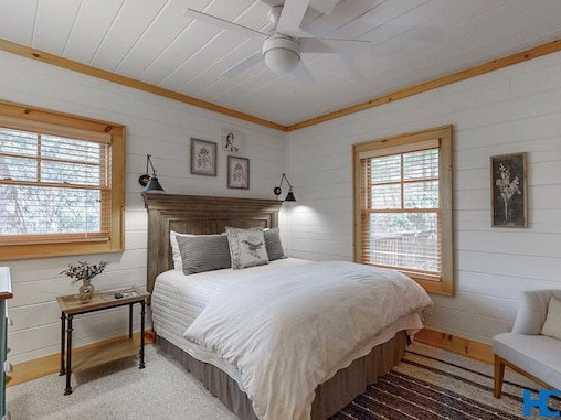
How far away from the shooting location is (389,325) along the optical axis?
89.4 inches

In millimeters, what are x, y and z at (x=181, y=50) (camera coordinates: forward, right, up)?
(2566, -804, 1325)

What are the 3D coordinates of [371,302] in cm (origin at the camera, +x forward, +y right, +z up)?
(208, 65, -66)

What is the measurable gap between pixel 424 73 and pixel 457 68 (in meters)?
0.29

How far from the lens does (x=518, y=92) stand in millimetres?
2401

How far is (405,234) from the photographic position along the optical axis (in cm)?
319

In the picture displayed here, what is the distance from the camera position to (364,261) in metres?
3.52

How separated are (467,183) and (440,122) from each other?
26.8 inches

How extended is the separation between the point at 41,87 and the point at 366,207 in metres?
3.31

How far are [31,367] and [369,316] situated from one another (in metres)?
2.70

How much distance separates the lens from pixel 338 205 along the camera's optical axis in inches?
151

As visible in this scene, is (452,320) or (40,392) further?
(452,320)

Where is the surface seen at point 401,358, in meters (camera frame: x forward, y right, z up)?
(2.56, 1.07, -1.31)

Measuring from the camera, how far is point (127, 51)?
2.62 meters

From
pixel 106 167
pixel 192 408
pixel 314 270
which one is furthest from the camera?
pixel 106 167

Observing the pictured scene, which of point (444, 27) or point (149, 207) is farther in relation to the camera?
point (149, 207)

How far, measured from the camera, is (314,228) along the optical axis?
13.6 ft

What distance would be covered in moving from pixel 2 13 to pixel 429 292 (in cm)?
410

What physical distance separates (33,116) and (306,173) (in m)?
2.92

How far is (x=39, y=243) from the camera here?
8.71 feet

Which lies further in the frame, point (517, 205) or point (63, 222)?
point (63, 222)

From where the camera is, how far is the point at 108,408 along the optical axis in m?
2.09

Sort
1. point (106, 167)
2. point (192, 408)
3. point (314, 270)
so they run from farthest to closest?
point (106, 167)
point (314, 270)
point (192, 408)
